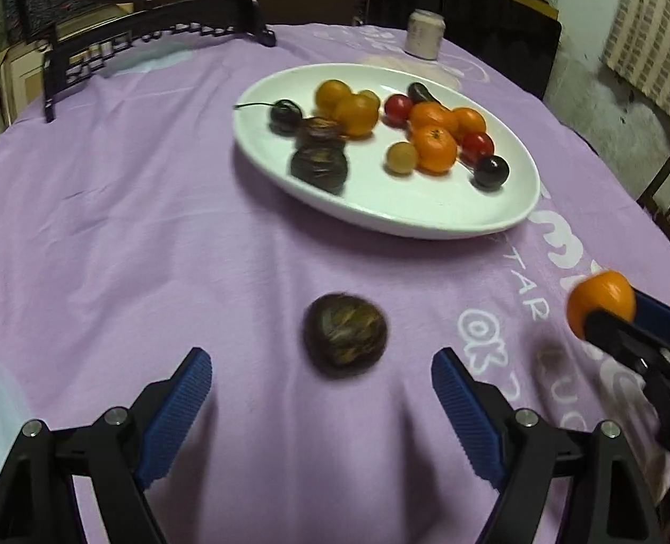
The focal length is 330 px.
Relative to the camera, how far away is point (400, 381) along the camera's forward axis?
0.151m

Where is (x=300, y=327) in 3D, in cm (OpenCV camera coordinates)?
(-1.7, 2.8, 16.0)

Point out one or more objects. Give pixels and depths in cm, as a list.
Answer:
- wrinkled dark fruit (345, 336): 13.8 cm
- purple-clothed counter (108, 224): 18.0 cm

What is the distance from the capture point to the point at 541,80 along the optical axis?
1155 mm

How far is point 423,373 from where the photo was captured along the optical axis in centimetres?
15.5

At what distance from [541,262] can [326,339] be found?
0.592ft

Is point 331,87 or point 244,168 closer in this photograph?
point 244,168

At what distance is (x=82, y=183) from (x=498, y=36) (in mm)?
1975

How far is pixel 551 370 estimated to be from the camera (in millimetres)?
161

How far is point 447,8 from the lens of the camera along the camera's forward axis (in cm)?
166.5

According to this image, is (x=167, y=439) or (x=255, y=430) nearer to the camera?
(x=167, y=439)

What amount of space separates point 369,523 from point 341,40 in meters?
0.647

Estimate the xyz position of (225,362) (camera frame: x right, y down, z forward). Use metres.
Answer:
(-0.051, 0.043, 0.143)

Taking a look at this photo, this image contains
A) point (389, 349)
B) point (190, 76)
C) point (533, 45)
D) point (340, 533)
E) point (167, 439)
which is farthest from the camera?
point (533, 45)

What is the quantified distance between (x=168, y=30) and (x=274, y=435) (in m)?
0.570

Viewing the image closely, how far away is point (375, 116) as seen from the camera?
248mm

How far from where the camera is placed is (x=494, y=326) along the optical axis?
0.176 m

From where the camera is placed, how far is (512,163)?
251mm
